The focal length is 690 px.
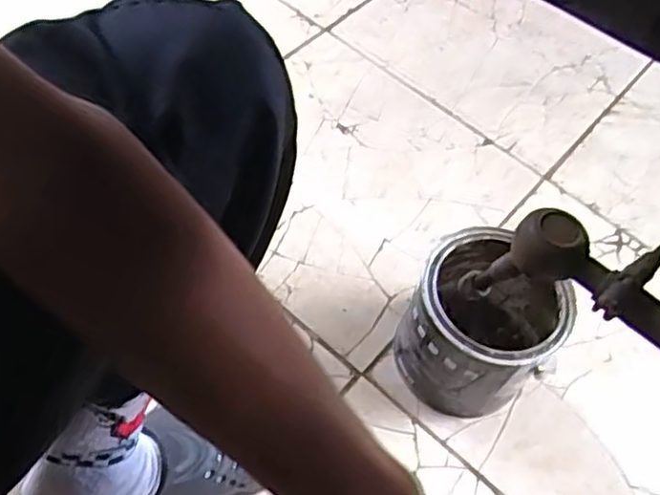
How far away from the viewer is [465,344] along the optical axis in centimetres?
65.3

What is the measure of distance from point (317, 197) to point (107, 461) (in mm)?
461

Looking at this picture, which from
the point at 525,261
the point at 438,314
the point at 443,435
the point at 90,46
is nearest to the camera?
the point at 90,46

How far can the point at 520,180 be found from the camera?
3.131ft

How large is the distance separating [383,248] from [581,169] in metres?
0.317

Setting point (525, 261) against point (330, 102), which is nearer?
point (525, 261)

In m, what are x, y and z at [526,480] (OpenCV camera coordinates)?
(0.208, 0.247, 0.740)

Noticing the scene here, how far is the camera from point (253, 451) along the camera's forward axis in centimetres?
32.5

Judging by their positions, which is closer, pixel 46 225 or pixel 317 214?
pixel 46 225

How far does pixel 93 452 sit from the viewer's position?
53.8 cm

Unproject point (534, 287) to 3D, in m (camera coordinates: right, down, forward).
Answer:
(0.218, 0.042, 0.746)

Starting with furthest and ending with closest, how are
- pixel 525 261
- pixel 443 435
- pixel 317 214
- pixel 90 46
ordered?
pixel 317 214, pixel 443 435, pixel 525 261, pixel 90 46

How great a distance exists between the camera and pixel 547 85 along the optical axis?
1.053 m

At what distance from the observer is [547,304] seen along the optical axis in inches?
29.78

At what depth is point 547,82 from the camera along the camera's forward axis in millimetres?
1053

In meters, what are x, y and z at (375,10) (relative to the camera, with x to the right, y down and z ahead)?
(0.073, -0.381, 1.107)

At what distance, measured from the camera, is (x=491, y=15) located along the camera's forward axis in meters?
1.129

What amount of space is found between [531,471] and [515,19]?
2.369ft

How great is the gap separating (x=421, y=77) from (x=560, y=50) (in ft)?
0.741

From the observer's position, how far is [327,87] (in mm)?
1023

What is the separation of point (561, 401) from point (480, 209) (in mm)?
274

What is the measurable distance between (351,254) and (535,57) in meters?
0.468

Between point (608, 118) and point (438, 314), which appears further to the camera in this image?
point (608, 118)
